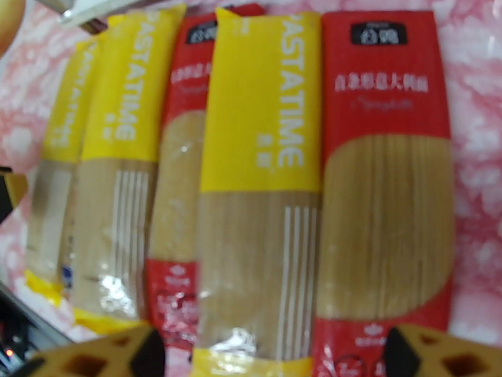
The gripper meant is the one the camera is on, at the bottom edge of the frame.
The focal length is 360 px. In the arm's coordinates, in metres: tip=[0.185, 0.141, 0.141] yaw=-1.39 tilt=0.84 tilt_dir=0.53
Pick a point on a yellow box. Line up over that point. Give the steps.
Yellow box: at (258, 184)
Spot straight below the gripper: (348, 315)
Error right in the picture ≈ -0.053 m
Error up in the picture ≈ 0.083 m
Picture right, in the arm's axes = (cos(yaw), sin(yaw)) = (cos(-1.39), sin(-1.39)) = (0.180, -0.984)
Picture up, in the arm's axes = (-sin(yaw), cos(yaw)) = (0.984, 0.180)
Move = error right · picture right + error up · picture up = -0.053 · (0.180, -0.984) + 0.083 · (0.984, 0.180) = (0.072, 0.067) m
New position = tip + move = (0.185, 0.141) + (0.072, 0.067) = (0.257, 0.208) m
Distance to move = √(0.072² + 0.067²) = 0.098 m
Already lined up (within 0.02 m)? 0.098 ≥ 0.02, so no
